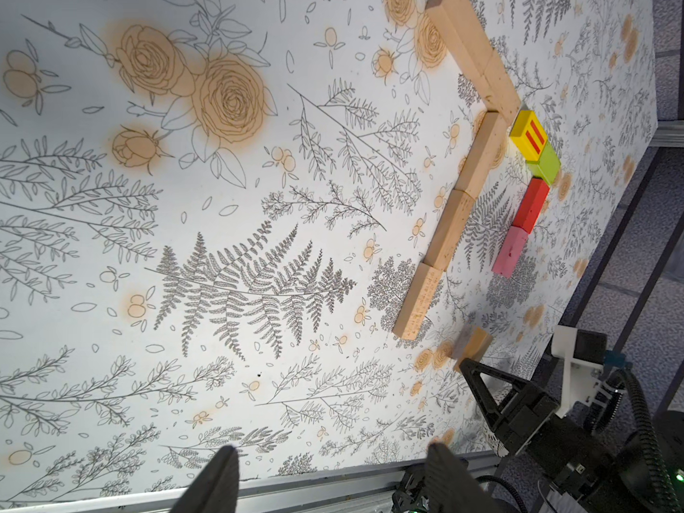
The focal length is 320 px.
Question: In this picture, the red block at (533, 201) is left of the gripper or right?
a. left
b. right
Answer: b

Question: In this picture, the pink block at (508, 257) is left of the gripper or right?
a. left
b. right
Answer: b

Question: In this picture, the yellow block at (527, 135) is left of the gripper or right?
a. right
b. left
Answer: a

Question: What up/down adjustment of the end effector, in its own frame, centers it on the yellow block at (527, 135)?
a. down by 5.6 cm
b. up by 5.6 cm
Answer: b

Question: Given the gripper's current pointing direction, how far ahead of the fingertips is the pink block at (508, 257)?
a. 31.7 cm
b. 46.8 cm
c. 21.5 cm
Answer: a

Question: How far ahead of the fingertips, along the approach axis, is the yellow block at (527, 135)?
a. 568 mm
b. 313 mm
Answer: b

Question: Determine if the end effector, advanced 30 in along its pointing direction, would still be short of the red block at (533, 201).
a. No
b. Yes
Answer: a

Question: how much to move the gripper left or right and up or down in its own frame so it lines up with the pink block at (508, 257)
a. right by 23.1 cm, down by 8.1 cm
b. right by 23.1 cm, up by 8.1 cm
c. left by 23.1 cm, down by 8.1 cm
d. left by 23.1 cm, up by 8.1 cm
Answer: a

